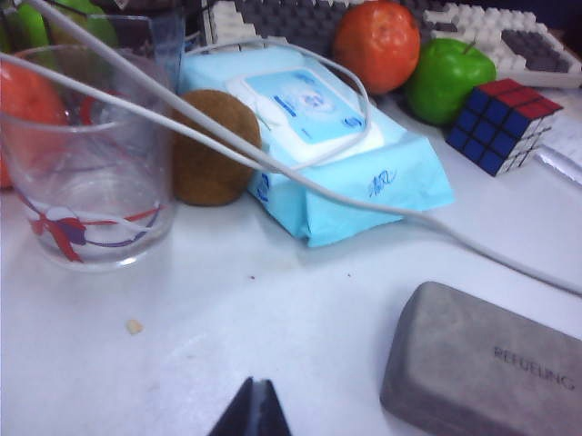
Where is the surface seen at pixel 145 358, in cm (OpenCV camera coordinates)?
(-7.3, 6.6, 19.7)

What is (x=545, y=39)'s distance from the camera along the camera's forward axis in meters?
0.520

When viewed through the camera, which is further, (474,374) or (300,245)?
(300,245)

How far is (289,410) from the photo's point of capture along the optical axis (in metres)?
0.190

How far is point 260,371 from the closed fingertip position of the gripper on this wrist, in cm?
11.3

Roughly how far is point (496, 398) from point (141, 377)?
156 mm

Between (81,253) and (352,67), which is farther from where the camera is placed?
(352,67)

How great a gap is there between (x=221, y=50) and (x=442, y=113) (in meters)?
0.214

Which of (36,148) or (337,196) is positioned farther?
(337,196)

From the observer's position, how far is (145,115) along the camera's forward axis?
0.576 ft

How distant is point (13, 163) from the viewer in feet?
0.589

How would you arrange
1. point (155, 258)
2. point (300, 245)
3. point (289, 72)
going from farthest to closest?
point (289, 72)
point (300, 245)
point (155, 258)

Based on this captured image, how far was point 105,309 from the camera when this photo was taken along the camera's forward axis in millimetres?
211

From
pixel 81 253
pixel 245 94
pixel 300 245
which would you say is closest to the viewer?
pixel 81 253

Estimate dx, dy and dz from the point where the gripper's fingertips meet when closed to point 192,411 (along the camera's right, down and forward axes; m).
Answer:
(-0.038, 0.047, 0.089)

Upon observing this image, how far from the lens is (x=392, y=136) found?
0.994 feet

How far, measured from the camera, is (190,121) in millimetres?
229

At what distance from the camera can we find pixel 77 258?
21.6 centimetres

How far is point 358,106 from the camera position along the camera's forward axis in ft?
1.051

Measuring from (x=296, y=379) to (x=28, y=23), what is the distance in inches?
10.76

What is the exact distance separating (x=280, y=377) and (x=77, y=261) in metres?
0.122

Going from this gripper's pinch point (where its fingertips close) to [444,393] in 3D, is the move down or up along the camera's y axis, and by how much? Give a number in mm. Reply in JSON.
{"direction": "down", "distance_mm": 35}

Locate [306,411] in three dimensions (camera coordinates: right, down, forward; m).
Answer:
(0.004, 0.089, 0.191)

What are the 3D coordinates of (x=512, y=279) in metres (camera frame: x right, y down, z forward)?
(0.141, 0.040, 0.274)

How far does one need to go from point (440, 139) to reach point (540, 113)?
8.6 centimetres

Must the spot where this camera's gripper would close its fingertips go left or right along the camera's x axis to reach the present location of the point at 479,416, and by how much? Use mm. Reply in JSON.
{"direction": "right", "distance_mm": 83}

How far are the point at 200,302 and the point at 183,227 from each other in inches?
2.28
